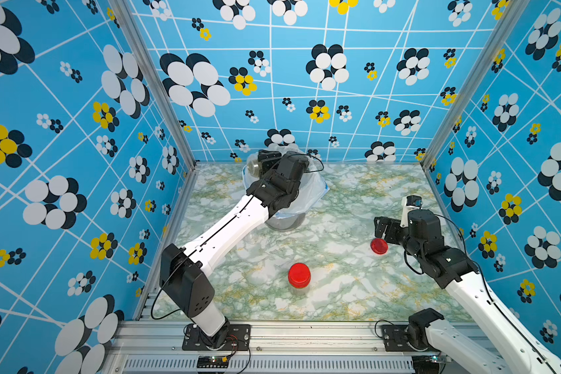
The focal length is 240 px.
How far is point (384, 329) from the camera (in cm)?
76.4
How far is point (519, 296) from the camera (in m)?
0.75
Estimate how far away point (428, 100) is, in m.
1.01
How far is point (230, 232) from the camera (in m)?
0.48
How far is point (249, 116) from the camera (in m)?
1.07
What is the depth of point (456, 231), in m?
1.03
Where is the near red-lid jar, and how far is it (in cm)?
(299, 275), 75.3 cm
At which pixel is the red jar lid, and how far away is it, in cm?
(380, 246), 92.9 cm
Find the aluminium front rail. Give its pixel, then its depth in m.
(273, 348), 0.741 m
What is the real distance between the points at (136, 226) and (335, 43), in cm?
92.6
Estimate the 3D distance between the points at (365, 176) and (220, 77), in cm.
76.7
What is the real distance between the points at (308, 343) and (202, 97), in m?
0.97
